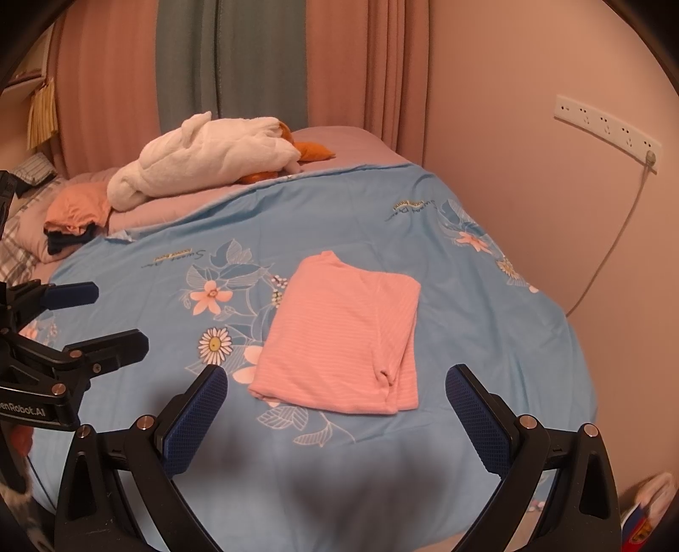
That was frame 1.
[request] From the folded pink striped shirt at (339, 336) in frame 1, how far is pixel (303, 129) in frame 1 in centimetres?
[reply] 120.5
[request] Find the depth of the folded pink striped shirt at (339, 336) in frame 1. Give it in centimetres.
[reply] 32.5
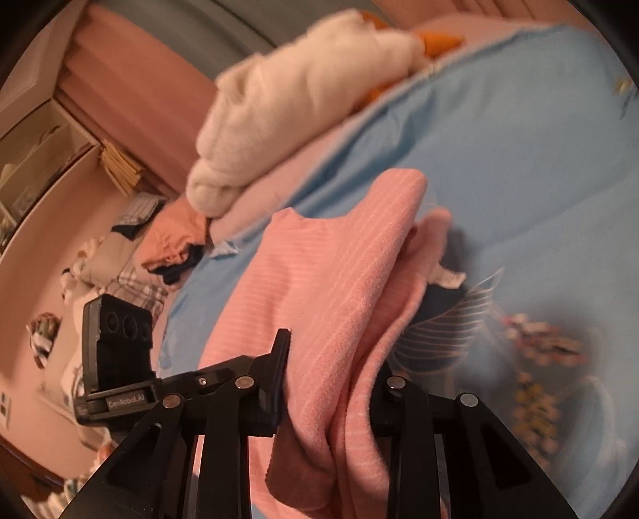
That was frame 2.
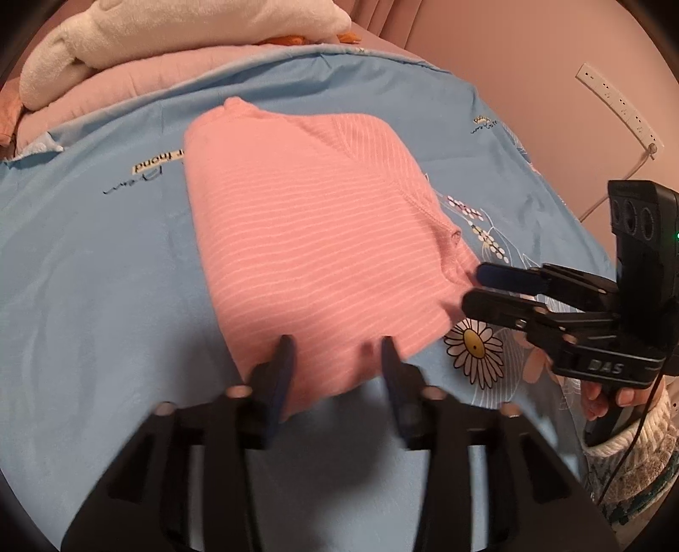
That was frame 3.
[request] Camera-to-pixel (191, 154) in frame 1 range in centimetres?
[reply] 51.2
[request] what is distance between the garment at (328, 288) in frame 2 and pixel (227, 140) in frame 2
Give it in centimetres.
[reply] 38.5
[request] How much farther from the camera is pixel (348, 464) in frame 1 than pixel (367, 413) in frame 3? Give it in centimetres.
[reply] 11.2
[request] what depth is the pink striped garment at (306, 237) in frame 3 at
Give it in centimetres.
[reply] 13.7
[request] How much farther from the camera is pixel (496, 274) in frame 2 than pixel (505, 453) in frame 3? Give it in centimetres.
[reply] 9.3
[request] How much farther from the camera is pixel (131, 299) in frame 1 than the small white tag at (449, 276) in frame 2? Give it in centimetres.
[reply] 23.5
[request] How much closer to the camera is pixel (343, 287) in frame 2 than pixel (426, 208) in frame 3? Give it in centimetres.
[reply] 7.3
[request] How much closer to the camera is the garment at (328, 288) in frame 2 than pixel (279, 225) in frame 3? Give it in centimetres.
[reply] 2.9
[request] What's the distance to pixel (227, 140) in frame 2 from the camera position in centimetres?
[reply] 36.1
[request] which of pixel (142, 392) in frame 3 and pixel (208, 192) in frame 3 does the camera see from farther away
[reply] pixel (208, 192) in frame 3
